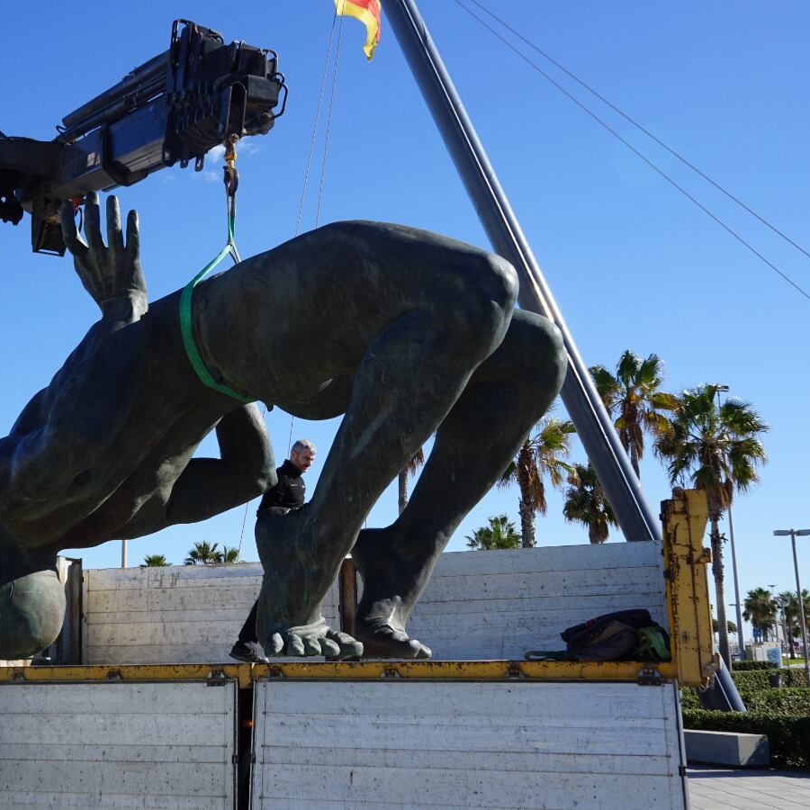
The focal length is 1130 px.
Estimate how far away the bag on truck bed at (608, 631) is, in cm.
369.7
